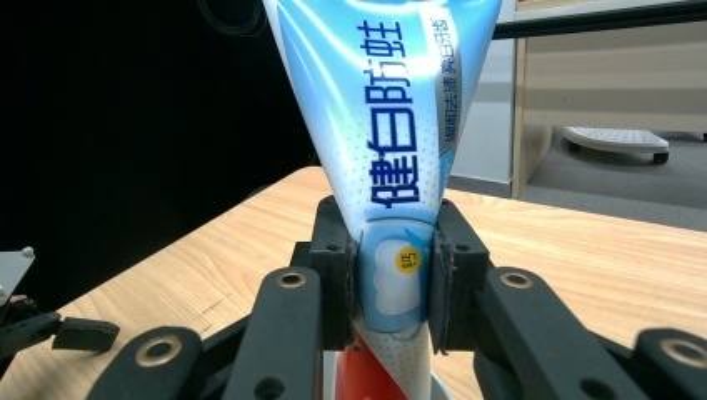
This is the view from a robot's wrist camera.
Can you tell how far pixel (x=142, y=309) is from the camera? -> The estimated depth of pixel (x=142, y=309) from the camera is 34.3 cm.
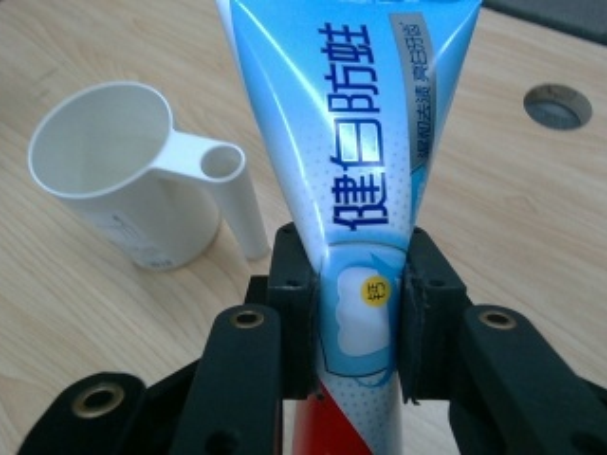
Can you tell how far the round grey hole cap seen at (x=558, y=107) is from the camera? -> The estimated depth of the round grey hole cap seen at (x=558, y=107) from the camera is 31.2 cm.
